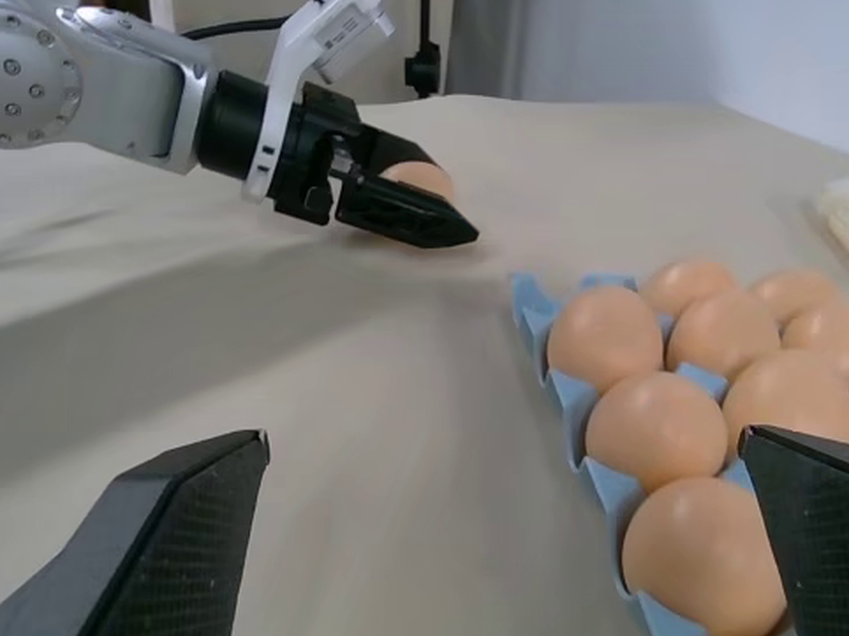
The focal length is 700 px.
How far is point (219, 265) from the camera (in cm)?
38.7
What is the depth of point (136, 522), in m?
0.068
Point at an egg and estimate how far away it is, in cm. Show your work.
Position in the image: (425, 177)
Edges: (395, 165), (452, 188)
Size in pixels = sqrt((452 - 395)^2 + (188 - 165)^2) = 61 px
True size: about 3.4 cm
Depth = focal length * true size / size in pixels = 700 * 3.4 / 61 = 39.0 cm
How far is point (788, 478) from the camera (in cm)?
9.1
